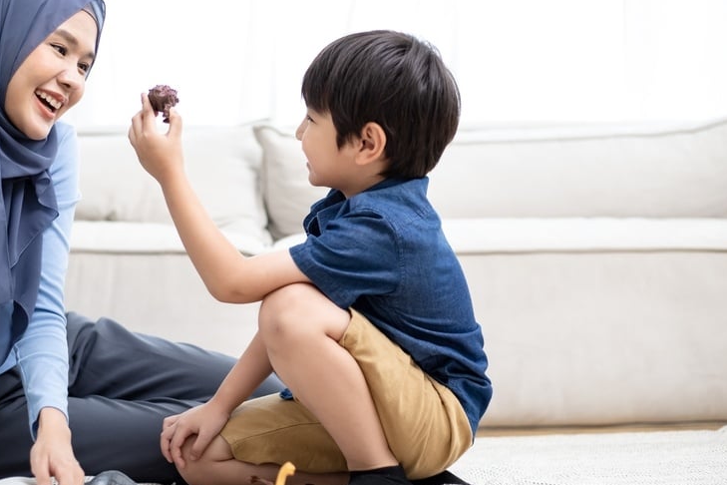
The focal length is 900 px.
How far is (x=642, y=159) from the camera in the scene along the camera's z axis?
238 cm

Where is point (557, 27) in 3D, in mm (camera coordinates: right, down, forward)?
(679, -752, 3193)

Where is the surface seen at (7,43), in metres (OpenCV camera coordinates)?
(-0.49, -0.28, 1.22)

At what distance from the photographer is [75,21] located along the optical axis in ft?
4.19

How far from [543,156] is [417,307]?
4.32 ft

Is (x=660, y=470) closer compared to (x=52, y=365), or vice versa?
(x=52, y=365)

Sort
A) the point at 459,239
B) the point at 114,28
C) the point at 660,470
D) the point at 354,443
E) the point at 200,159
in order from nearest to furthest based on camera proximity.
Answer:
1. the point at 354,443
2. the point at 660,470
3. the point at 459,239
4. the point at 200,159
5. the point at 114,28

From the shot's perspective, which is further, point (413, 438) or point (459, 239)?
point (459, 239)

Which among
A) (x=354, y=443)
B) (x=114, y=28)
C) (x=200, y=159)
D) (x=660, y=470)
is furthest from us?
(x=114, y=28)

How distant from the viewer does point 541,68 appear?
10.5 feet

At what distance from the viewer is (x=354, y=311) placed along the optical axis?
1.14m

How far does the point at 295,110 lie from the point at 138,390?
177cm

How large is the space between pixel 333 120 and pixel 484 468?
626 millimetres

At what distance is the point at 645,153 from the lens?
238 centimetres

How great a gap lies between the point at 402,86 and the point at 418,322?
1.02 ft

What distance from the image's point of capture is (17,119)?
4.10 ft

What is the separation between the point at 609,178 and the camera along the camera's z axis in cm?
236

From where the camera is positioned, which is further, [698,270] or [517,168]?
[517,168]

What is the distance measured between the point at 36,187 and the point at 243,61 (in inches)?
74.6

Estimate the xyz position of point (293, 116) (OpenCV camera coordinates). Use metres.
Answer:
(-0.24, -0.43, 3.08)

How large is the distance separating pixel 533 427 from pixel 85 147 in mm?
1348

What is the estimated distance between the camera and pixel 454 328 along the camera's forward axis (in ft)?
3.97

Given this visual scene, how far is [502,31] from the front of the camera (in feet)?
10.4
